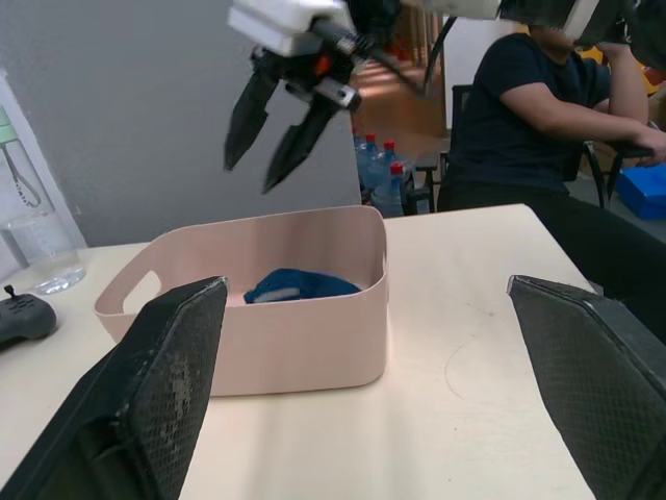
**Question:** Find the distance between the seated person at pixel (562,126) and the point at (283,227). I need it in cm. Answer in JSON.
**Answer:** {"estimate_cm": 97.9}

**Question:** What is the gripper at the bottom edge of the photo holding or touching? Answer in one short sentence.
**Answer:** The gripper isn't holding anything; its jaws are open and empty.

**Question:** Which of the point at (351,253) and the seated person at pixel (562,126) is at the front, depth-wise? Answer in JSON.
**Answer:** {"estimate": "point at (351,253)"}

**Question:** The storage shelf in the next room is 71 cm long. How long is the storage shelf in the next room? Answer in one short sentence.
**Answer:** The storage shelf in the next room is 71 cm long.

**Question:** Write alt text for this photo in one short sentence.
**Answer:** A robot gripper's view of a pink bin with a blue cloth item inside on a pale table, with another robotic gripper above and a person seated behind.

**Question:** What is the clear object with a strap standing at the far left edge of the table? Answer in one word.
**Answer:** Bottle

